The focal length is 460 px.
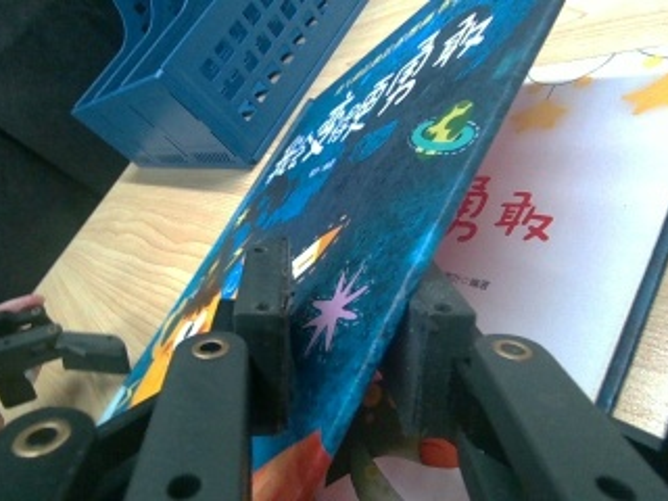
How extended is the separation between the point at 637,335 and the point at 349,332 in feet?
0.287

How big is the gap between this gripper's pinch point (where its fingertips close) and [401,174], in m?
0.032

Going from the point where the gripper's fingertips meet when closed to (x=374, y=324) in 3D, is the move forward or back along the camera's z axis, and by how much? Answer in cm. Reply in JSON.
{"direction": "back", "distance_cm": 3.1}

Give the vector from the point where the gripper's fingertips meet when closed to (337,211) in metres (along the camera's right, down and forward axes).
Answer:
(0.002, -0.019, 0.037)

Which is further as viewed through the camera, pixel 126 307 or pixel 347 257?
pixel 126 307

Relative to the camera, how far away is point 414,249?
0.285 ft

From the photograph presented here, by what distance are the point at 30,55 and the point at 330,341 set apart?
1221 mm

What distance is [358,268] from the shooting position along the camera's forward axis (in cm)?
9.8

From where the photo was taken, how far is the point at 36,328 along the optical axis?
24.9cm

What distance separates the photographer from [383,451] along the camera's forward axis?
0.134 m

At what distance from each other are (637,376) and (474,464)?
0.078 m

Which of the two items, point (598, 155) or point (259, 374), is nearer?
point (259, 374)

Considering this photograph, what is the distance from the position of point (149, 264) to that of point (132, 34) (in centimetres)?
28.8

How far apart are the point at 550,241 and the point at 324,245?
0.251ft

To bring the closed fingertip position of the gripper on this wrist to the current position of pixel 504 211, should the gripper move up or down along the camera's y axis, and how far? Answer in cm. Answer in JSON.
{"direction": "up", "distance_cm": 2.1}

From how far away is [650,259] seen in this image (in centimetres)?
13.5

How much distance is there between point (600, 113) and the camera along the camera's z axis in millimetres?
173

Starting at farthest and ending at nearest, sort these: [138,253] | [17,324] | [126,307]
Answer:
[138,253] → [126,307] → [17,324]

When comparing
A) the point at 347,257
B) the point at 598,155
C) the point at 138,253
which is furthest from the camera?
the point at 138,253

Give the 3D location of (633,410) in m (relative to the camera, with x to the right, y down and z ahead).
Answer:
(0.073, 0.039, 0.118)

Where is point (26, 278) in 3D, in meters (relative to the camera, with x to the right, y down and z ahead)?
(-0.725, 0.066, 1.006)

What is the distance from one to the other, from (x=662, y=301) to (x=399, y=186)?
3.08 inches

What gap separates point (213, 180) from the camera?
351 millimetres

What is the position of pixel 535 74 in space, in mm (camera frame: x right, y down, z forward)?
(87, -77, 204)

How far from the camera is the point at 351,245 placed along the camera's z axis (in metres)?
0.114

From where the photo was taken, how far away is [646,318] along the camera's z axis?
0.418ft
